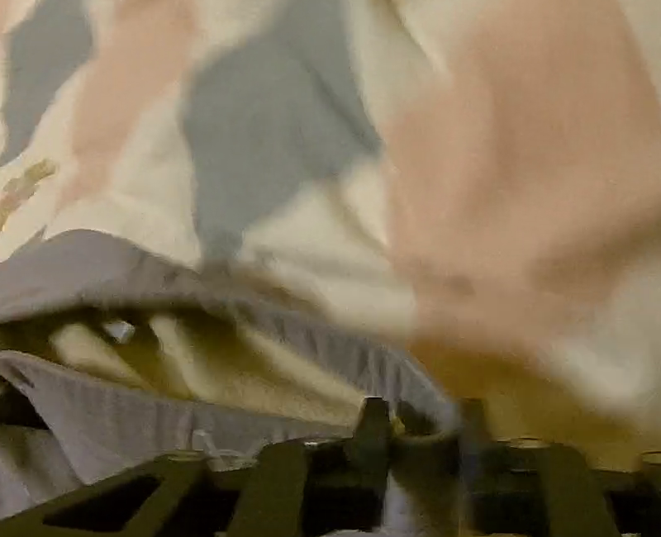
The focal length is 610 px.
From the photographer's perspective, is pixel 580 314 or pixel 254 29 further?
pixel 254 29

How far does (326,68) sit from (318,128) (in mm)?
30

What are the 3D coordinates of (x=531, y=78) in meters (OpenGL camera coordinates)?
(0.073, 0.071, -0.214)

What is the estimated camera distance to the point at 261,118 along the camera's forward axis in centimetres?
30.1

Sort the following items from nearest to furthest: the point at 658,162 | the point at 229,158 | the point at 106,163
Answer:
1. the point at 658,162
2. the point at 229,158
3. the point at 106,163

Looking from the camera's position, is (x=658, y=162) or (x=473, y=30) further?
(x=473, y=30)

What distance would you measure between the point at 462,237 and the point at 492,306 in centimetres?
2.6

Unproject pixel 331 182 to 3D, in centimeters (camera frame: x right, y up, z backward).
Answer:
(0.0, 3.7, -26.9)

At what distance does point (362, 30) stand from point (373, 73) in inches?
0.95

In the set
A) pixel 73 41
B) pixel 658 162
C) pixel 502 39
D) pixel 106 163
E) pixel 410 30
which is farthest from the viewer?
pixel 73 41

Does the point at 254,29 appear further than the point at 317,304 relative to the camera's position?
Yes

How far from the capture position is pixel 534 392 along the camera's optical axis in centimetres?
20.3

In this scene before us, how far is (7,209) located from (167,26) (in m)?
0.19

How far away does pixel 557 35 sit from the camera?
21.0 centimetres

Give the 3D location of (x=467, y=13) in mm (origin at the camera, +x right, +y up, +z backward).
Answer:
(54, 107, -240)

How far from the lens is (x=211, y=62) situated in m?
0.33

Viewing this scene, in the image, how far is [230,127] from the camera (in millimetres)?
312

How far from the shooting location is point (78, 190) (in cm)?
38.6

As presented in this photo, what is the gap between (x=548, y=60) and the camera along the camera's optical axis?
0.21 metres

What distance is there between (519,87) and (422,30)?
6.3 cm

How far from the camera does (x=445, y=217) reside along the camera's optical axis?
0.22 m

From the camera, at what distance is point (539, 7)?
0.22 m

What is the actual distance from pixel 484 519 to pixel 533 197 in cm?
14.2
